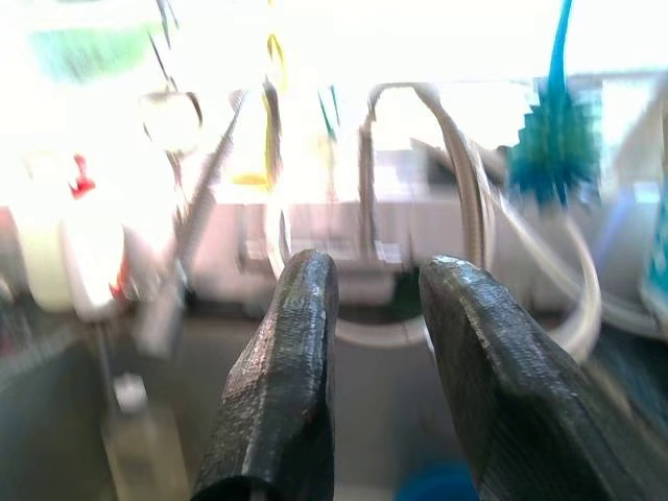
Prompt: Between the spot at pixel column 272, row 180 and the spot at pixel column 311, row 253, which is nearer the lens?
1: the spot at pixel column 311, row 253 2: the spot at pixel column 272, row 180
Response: 1

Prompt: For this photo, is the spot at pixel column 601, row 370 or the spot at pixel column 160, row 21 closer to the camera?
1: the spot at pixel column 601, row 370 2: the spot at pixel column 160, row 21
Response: 1

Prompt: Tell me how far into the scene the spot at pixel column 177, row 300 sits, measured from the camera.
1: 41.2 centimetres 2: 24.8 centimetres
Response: 2

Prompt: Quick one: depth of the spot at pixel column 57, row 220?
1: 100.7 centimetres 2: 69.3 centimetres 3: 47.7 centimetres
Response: 3

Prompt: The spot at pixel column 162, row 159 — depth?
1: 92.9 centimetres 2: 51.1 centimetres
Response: 2

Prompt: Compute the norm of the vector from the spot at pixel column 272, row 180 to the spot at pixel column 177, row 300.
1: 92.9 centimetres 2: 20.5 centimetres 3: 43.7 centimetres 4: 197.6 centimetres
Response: 2

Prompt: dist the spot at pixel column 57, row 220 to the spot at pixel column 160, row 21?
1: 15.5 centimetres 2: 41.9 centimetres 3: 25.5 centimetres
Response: 3

